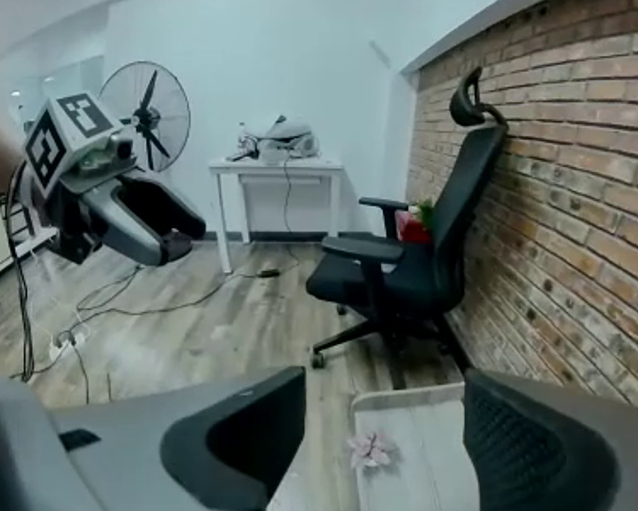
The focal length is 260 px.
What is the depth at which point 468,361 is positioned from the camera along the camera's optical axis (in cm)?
95.2

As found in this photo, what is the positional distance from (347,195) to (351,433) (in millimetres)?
1673

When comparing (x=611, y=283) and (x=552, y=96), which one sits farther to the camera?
(x=552, y=96)

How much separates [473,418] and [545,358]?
77.0cm

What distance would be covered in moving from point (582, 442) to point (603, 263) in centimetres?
65.4

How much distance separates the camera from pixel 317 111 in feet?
5.900

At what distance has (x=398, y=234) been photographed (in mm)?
1333

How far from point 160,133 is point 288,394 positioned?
223.6 cm

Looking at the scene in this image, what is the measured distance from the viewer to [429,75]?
4.390 feet

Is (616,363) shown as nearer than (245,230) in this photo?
Yes

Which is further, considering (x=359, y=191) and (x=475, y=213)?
(x=359, y=191)

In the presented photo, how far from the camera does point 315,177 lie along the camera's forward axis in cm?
158.7

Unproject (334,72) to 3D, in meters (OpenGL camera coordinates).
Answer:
(0.052, 1.332, -1.665)

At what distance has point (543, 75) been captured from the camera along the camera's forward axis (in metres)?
0.474

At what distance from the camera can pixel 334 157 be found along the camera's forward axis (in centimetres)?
188.2

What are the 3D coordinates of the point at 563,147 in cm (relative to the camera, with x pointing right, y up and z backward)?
(62.4, 28.9, -44.9)

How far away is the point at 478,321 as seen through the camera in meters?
0.897

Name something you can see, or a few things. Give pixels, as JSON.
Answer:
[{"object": "standing fan", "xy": [152, 118]}]
